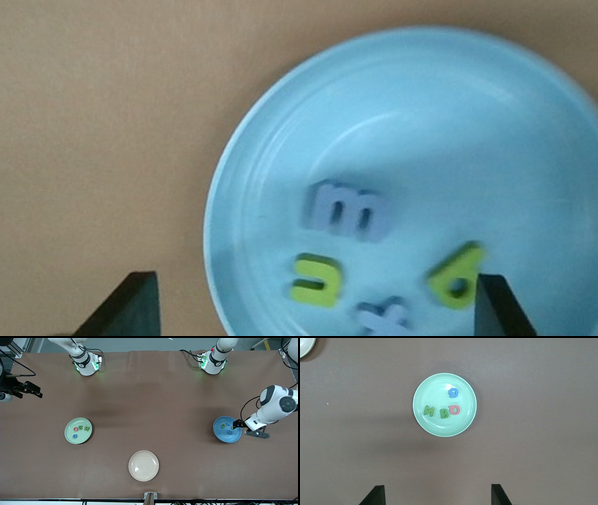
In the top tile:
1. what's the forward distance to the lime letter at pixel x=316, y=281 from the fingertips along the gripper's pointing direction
10.8 centimeters
